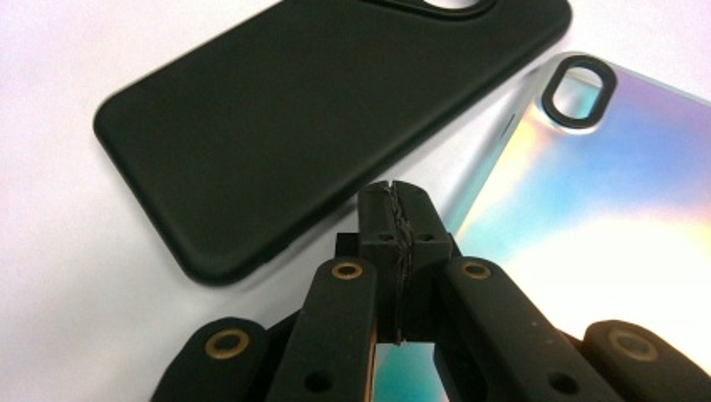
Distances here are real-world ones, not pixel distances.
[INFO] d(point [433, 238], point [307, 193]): 0.04 m
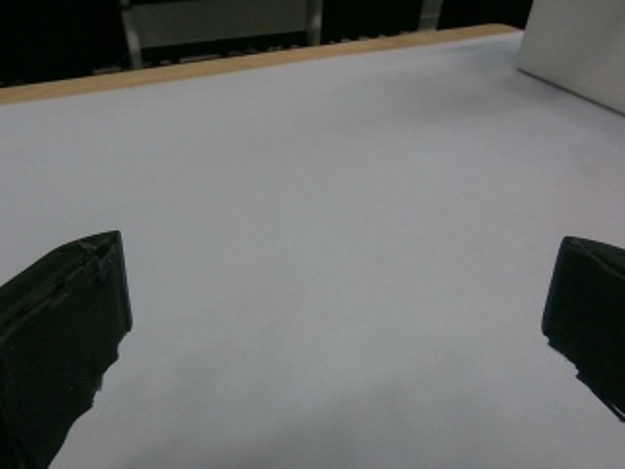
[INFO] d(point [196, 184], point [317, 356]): 0.14 m
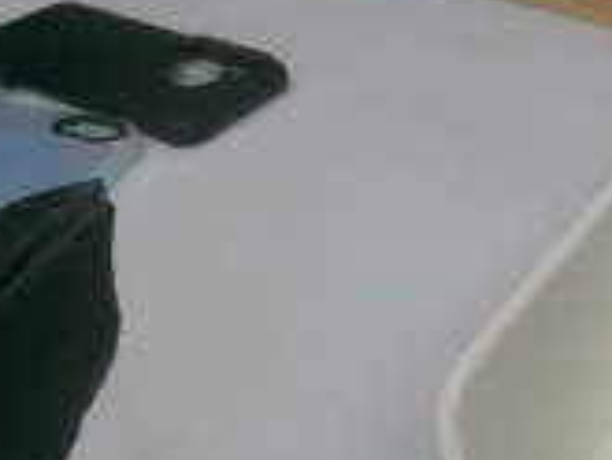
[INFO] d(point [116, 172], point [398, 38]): 0.18 m
